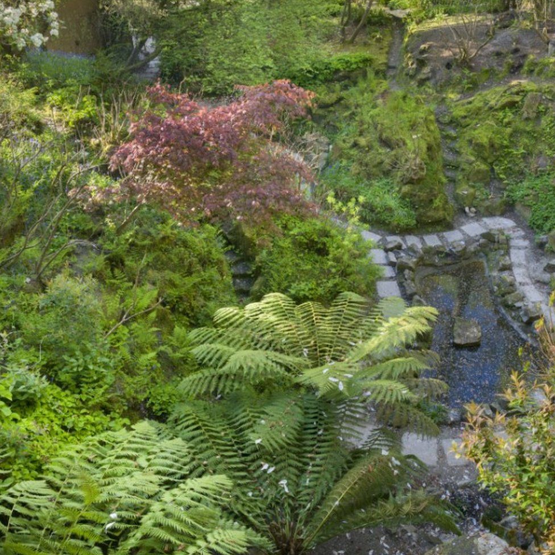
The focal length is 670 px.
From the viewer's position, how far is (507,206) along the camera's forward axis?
33.4 ft

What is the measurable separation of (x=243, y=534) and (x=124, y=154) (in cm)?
358

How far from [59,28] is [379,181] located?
19.7 feet

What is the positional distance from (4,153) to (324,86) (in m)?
7.20

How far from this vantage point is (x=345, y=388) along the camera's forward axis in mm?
4391

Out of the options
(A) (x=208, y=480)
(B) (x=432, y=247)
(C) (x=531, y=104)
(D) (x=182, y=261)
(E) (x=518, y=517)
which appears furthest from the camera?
(C) (x=531, y=104)

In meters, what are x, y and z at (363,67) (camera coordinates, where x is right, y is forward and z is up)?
(1.64, 12.90, 4.03)

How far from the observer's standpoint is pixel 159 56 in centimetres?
1227

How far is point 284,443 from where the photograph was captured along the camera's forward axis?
4312 millimetres

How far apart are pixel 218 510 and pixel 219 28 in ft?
31.8

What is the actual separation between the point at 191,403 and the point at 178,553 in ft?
5.29

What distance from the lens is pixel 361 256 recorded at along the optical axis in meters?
7.95

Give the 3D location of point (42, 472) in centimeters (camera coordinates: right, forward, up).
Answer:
(-129, 367, -106)

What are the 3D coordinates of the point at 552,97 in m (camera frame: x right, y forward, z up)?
(4.56, 11.15, 2.99)

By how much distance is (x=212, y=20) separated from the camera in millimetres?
11484

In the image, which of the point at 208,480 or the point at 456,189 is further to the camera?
the point at 456,189

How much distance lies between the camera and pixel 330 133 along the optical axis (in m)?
11.6

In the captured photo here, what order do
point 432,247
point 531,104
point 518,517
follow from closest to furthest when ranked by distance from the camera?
point 518,517, point 432,247, point 531,104

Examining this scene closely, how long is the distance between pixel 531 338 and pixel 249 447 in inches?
184

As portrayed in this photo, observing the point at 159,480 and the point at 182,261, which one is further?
the point at 182,261

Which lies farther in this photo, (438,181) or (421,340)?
(438,181)

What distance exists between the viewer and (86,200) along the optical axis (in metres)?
6.64

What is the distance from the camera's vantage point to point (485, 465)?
432 centimetres
